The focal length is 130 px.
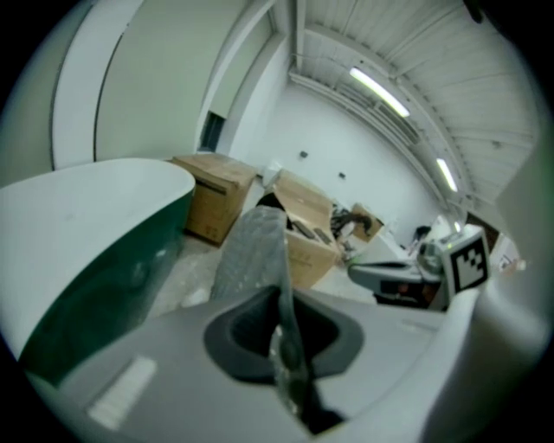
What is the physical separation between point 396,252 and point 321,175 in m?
2.35

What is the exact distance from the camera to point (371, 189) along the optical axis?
2.92 meters

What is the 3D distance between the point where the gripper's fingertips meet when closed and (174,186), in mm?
681

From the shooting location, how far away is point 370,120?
78.86 inches

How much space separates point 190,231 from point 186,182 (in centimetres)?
47.1

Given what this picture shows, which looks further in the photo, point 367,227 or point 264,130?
point 264,130

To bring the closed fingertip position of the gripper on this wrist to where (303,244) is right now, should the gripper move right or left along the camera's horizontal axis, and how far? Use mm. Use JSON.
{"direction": "right", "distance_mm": 129}

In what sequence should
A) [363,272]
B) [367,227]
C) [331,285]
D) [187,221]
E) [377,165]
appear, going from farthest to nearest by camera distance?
[377,165]
[367,227]
[331,285]
[187,221]
[363,272]

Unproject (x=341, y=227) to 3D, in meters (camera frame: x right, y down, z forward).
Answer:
(0.765, 0.076, 1.494)

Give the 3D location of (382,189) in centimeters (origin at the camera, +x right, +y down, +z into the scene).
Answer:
(273.9, -86.7, 286.5)

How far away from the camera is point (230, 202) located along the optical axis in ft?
2.40

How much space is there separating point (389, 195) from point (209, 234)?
4.16m

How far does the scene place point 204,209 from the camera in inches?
29.82

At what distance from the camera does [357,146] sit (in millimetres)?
2541

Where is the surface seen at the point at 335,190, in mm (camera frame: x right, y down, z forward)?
(1422, -777, 3062)

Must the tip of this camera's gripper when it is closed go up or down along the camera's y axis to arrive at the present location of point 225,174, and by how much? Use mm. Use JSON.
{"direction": "up", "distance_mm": 353}

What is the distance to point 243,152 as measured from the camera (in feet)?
7.00

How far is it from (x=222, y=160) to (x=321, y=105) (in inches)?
110.27

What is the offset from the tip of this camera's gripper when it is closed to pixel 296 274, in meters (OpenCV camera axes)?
(0.112, 0.300, 0.718)

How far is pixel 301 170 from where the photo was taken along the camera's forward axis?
2.94 metres

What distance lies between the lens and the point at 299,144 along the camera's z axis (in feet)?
8.80

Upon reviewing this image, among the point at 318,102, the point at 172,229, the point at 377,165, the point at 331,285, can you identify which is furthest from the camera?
the point at 377,165

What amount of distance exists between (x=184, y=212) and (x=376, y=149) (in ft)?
12.54

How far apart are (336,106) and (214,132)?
2660 millimetres

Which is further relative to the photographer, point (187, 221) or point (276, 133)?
point (276, 133)

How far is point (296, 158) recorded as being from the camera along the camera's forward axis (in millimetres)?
2829

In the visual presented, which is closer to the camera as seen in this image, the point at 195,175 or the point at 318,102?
the point at 195,175
